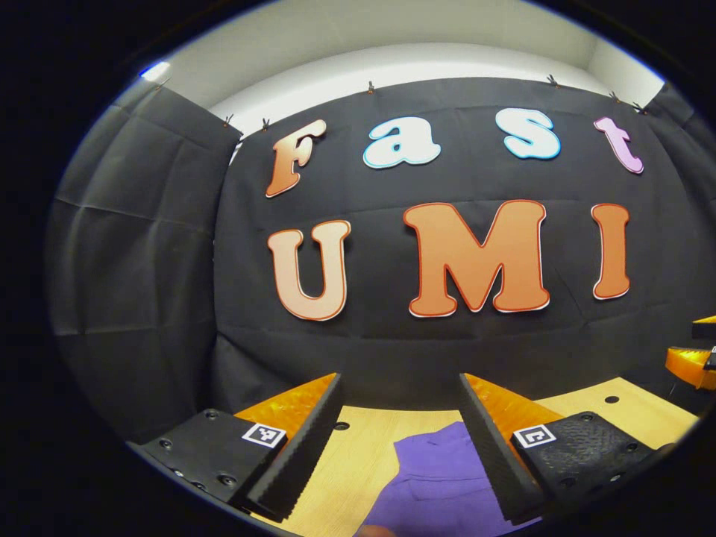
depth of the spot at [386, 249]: 642 mm
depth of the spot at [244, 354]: 851 mm
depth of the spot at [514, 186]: 491 mm
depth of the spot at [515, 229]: 488 mm
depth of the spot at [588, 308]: 404 mm
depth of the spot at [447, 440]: 450 mm
